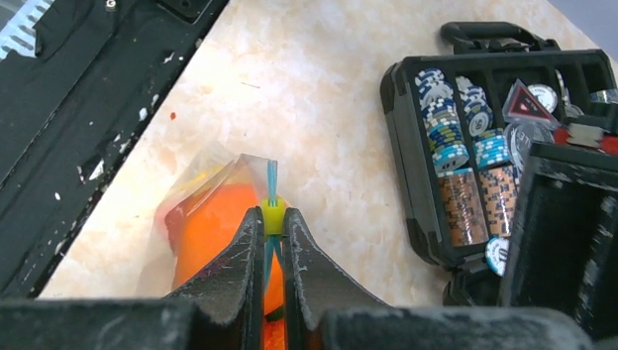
> How far away does the spot at <78, 60> sit from the point where this was shot?
34.3 cm
> i need the depth for the spot at <590, 160>
12.7 cm
> whats closer to the camera the spot at <16, 72> or the spot at <430, 48>
the spot at <16, 72>
